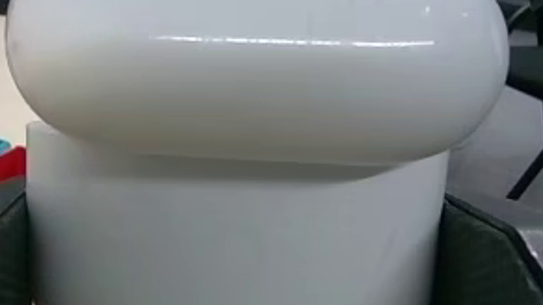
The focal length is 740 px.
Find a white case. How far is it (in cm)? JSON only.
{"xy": [251, 155], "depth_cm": 7.8}
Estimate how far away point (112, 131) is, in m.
0.077
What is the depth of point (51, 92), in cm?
7.6
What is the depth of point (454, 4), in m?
0.075
